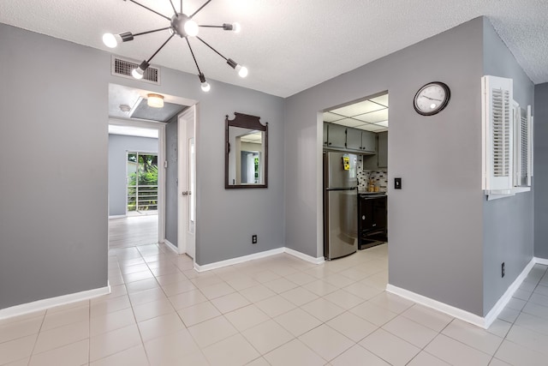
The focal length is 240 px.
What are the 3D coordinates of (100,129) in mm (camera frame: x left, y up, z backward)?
(1806, 562, -2475)

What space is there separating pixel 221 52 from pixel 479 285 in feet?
10.6

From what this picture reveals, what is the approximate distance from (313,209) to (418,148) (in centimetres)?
161

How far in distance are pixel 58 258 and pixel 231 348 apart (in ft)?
6.26

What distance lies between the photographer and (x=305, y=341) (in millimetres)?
1762

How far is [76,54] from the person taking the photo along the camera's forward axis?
2.36 m

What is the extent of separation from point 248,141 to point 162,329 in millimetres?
2512

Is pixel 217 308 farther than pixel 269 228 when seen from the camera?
No

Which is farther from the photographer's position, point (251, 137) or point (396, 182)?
point (251, 137)

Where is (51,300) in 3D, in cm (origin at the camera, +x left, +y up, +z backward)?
(209, -110, -223)

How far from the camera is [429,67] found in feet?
7.38

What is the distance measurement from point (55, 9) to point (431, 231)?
12.2 feet

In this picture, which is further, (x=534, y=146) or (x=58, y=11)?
(x=534, y=146)

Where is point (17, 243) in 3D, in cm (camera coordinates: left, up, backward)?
(228, -54, -211)

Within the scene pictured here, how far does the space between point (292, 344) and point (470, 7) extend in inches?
114

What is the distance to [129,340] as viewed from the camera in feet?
5.80

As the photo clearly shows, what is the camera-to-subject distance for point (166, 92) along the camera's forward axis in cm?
285

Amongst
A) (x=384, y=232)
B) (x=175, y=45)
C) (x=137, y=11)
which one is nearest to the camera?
(x=137, y=11)

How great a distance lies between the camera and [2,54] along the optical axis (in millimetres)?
2055

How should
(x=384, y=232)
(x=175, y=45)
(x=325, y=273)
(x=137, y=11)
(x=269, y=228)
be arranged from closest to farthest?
(x=137, y=11)
(x=175, y=45)
(x=325, y=273)
(x=269, y=228)
(x=384, y=232)

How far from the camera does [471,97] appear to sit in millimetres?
1982

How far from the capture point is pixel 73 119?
235 centimetres

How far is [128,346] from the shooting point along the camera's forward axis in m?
1.70
